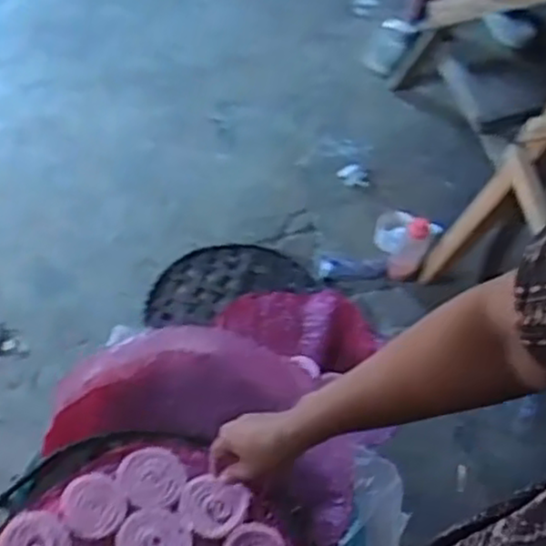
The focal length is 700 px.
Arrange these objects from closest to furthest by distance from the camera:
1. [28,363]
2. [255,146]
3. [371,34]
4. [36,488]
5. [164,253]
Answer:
[36,488] < [28,363] < [164,253] < [255,146] < [371,34]

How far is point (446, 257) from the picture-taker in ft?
5.128

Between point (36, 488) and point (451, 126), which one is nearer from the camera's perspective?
point (36, 488)

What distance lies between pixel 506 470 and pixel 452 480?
0.351 ft

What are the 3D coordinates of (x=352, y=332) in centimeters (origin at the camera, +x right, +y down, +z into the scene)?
(17.4, 13.9, 158.0)

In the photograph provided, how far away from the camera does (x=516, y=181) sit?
127.5 centimetres

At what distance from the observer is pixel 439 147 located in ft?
6.296

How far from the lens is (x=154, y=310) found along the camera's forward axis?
1.549m

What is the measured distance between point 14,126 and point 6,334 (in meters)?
0.559

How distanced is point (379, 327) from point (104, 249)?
645 millimetres

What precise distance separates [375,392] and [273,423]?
0.434ft

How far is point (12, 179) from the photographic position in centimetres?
167.3

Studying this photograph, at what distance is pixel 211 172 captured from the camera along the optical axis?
1766 millimetres

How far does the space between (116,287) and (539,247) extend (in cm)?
122.1

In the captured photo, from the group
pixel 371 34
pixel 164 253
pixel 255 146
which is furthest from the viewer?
pixel 371 34

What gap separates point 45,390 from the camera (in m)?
1.436

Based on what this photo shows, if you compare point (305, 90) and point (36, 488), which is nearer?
point (36, 488)

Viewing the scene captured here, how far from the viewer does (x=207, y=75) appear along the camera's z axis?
1.925 meters

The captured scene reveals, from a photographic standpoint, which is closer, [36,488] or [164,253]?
[36,488]

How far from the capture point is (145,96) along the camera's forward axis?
73.18 inches

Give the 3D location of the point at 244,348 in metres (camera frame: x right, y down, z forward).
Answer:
(-0.040, 0.106, 0.960)

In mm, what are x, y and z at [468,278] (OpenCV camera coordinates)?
(430, 23, 1639)

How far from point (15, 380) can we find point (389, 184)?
101.5 cm
